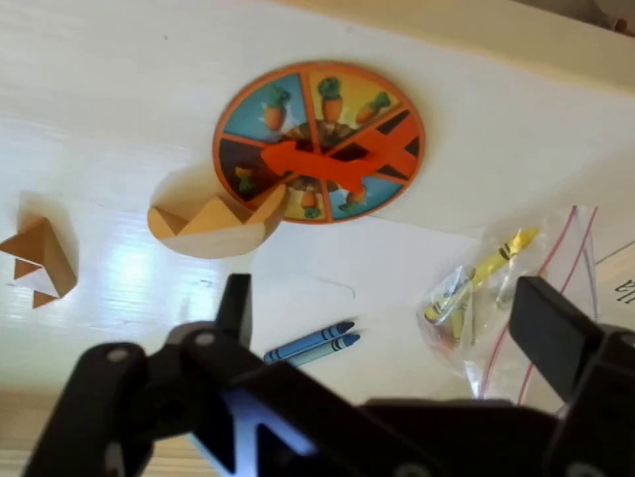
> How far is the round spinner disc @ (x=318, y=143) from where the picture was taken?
around 0.220 m
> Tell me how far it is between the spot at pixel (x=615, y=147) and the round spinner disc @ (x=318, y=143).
around 0.141 m
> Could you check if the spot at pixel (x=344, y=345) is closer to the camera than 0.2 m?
nope
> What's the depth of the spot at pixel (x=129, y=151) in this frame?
around 0.218 m
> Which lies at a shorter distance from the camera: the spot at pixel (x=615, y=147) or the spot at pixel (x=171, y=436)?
the spot at pixel (x=171, y=436)
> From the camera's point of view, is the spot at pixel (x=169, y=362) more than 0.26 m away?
nope
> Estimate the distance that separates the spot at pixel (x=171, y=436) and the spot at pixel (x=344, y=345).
around 0.264 m
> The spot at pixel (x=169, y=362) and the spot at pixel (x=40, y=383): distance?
around 0.375 m
